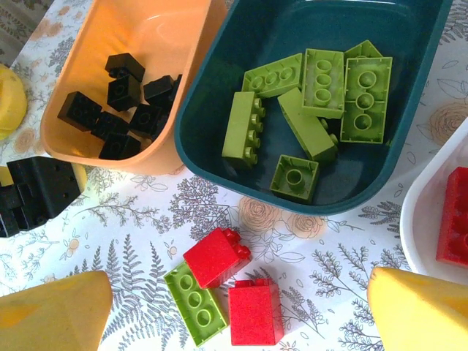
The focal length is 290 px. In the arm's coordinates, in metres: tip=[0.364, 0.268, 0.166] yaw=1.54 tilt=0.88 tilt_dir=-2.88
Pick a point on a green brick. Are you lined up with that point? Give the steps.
Green brick: at (202, 314)
Going straight down, the gripper lands at: (300, 287)
Error right in the picture ≈ -0.081 m
Error up in the picture ≈ -0.020 m
Picture right, in the arm's axes = (cos(yaw), sin(yaw)) = (cos(1.54), sin(1.54)) = (0.031, 1.000)
Picture up, in the arm's axes = (-sin(yaw), cos(yaw)) = (-1.000, 0.031)
Move = error right × picture right + error up × picture up = -0.081 × (0.031, 1.000) + (-0.020) × (-1.000, 0.031) = (0.017, -0.082) m
Target = tip + move = (0.364, 0.268) + (0.017, -0.082) = (0.381, 0.186) m
Distance to move = √(0.017² + (-0.082)²) = 0.084 m
Lined up (within 0.02 m)? 0.084 ≥ 0.02, so no
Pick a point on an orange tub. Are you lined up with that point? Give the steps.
Orange tub: at (168, 36)
Going straight down, the gripper lands at: (300, 287)
Error right in the picture ≈ -0.133 m
Error up in the picture ≈ 0.300 m
Picture right, in the arm's axes = (cos(yaw), sin(yaw)) = (cos(1.54), sin(1.54)) = (0.031, 1.000)
Picture up, in the arm's axes = (-sin(yaw), cos(yaw)) = (-1.000, 0.031)
Move = error right × picture right + error up × picture up = -0.133 × (0.031, 1.000) + 0.300 × (-1.000, 0.031) = (-0.304, -0.124) m
Target = tip + move = (0.364, 0.268) + (-0.304, -0.124) = (0.060, 0.144) m
Distance to move = √((-0.304)² + (-0.124)²) = 0.328 m
Lined up (within 0.02 m)? 0.328 ≥ 0.02, so no
